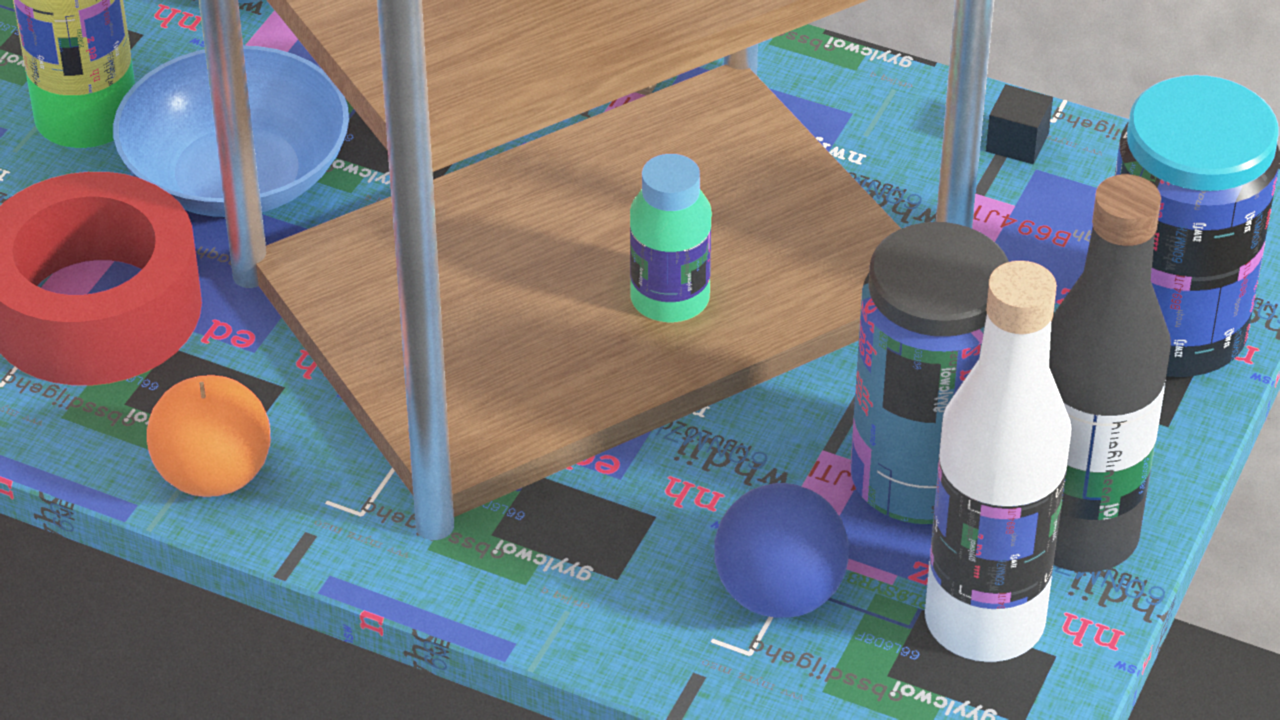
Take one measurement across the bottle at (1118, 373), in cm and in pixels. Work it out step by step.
Actual size ≈ 5.5 cm
Opposite edges: (1050, 370), (1165, 376)
Size in the image = √((1165 - 1050)² + (376 - 370)²) = 115 px
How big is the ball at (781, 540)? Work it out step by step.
Actual size ≈ 6.5 cm
Opposite edges: (781, 483), (781, 617)
Size in the image = 617 - 483 = 134 px
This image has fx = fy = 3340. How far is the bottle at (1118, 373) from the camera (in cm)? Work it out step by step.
Depth = focal length · actual size / size in the image = 3340 · 5.5 / 115 = 159.7 cm
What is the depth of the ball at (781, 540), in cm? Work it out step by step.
Depth = focal length · actual size / size in the image = 3340 · 6.5 / 134 = 162.0 cm
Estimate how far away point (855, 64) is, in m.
1.960
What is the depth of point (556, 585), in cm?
168.2
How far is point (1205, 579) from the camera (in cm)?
254.6
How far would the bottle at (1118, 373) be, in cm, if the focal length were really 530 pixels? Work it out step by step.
Depth = focal length · actual size / size in the image = 530 · 5.5 / 115 = 25.3 cm
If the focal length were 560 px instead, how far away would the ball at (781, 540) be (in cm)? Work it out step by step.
Depth = focal length · actual size / size in the image = 560 · 6.5 / 134 = 27.2 cm
